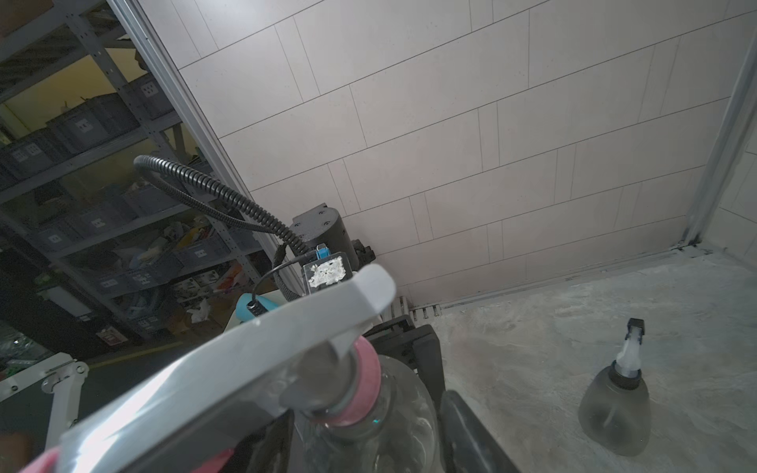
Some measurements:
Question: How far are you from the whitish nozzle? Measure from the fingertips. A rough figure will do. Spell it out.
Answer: Forty-five centimetres.

